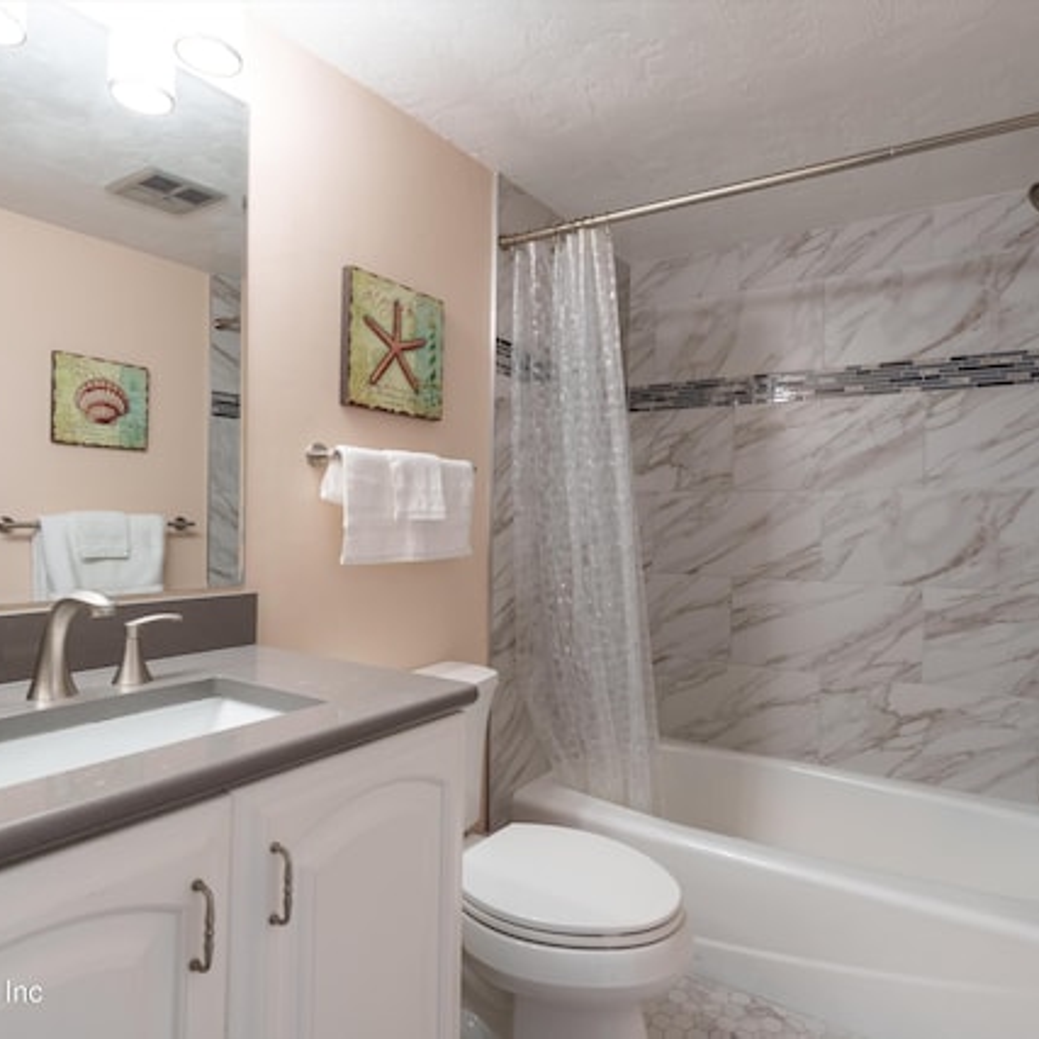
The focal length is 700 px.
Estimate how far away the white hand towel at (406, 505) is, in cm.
164.0
